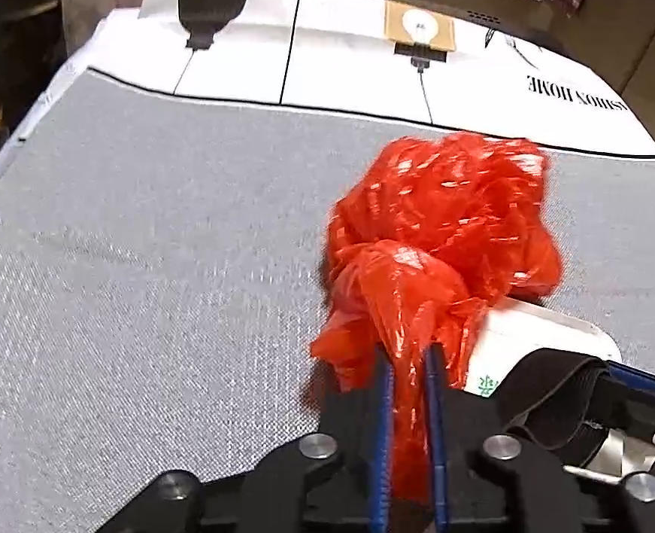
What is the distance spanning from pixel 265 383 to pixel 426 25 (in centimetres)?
29.1

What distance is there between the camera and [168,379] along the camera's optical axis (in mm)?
157

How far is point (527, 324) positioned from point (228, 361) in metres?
0.119

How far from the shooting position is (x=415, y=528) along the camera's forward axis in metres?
0.135

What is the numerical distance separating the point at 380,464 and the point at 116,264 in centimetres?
14.7

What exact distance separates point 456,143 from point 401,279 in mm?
66

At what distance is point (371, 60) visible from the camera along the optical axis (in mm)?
304

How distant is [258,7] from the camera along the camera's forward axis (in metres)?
0.299

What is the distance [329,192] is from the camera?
22.6 centimetres

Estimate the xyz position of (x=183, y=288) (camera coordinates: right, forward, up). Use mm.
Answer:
(-59, 181, -9)

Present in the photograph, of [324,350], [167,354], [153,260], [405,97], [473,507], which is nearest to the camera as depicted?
[473,507]

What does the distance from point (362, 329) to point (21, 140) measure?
0.228m

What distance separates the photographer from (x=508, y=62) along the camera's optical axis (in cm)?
32.2

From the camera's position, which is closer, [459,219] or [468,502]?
[468,502]

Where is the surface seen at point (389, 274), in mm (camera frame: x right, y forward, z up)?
(17, 125, -2)

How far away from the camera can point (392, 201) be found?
0.516ft

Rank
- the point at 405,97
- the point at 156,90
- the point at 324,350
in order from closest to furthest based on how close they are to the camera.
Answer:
the point at 324,350, the point at 156,90, the point at 405,97

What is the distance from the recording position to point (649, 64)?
0.660 meters

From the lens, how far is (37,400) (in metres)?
0.140

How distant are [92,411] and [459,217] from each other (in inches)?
5.76

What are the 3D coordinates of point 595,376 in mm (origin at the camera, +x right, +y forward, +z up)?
(93, 140, -41)

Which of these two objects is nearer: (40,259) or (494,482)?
(494,482)

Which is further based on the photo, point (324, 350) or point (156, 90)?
point (156, 90)
